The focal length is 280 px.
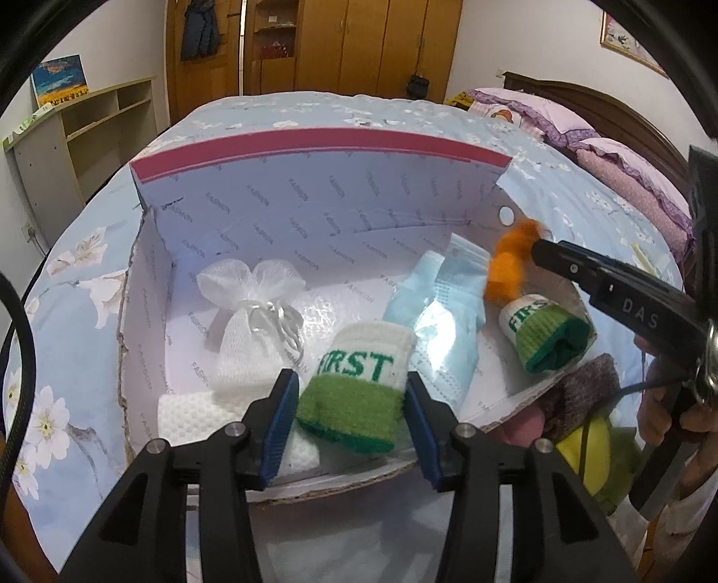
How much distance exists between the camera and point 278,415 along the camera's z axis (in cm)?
8.7

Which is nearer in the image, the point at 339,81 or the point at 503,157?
the point at 503,157

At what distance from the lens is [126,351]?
0.306 ft

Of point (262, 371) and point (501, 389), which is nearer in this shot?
point (262, 371)

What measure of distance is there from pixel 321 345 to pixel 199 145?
136 millimetres

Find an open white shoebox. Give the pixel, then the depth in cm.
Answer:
(314, 157), 15.0 cm

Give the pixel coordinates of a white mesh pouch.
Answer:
(251, 323)

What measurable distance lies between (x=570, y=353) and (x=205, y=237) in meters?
0.25

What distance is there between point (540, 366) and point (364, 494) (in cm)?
13.0

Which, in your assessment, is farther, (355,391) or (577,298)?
(577,298)

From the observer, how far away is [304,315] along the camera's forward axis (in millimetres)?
169

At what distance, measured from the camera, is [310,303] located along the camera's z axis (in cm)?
17.4

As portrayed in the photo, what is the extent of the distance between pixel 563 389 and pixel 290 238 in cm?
21.3

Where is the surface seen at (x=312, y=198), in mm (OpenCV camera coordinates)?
(-24, -74, 178)

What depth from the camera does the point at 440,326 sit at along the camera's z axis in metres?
0.14

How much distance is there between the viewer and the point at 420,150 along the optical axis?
0.534ft

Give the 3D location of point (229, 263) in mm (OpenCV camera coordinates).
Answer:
(-64, -24, 139)

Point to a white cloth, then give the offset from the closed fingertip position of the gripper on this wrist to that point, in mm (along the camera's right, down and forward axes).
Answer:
[193,413], offset (-73, 16, -21)

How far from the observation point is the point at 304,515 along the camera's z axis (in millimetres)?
107

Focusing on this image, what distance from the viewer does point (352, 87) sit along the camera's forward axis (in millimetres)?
2093
